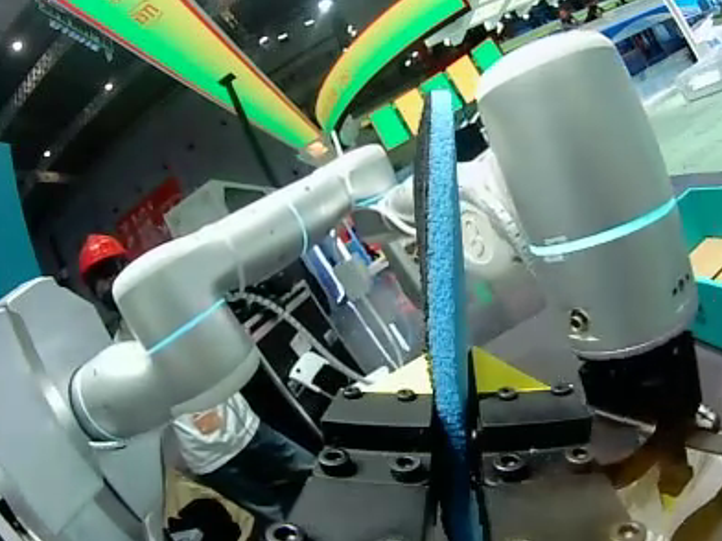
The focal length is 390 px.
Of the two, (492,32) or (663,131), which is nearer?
(663,131)

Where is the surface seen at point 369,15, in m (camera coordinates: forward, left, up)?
(6.773, 0.082, 5.123)

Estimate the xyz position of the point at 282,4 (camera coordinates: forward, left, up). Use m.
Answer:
(5.780, 1.696, 4.604)

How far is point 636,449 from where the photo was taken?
182 millimetres

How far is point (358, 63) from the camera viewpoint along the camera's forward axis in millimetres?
6972

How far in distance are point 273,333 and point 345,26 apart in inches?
272.91

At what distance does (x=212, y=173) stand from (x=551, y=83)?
27.210 ft

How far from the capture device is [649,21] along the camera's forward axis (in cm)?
506.6

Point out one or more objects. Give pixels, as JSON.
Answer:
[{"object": "insole", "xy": [442, 249]}, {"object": "pale shoe", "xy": [691, 494]}]

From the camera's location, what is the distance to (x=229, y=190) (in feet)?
18.484

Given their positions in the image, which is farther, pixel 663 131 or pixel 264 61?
pixel 264 61

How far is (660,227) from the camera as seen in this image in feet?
0.527

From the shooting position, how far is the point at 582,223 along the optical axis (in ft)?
0.578

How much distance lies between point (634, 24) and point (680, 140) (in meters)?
4.257

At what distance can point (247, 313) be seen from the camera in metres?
2.287

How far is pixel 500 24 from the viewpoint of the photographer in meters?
7.037

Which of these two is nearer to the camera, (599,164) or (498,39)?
(599,164)

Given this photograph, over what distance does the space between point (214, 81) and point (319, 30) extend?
7.686 feet
